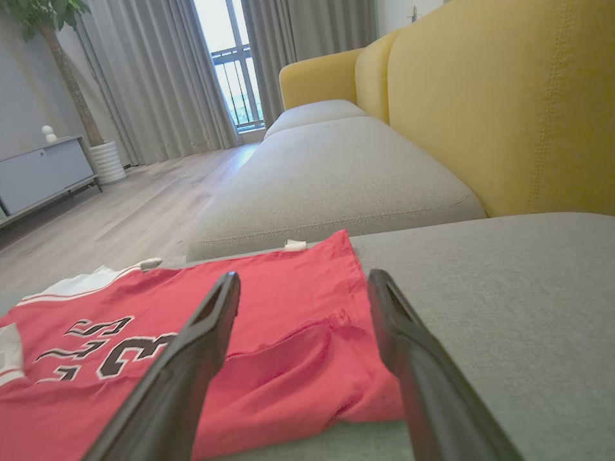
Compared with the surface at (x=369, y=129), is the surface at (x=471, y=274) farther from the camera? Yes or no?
no

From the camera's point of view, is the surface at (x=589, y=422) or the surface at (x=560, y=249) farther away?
the surface at (x=560, y=249)

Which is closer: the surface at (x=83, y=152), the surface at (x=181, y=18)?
the surface at (x=83, y=152)

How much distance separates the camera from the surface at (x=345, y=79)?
2.50 m

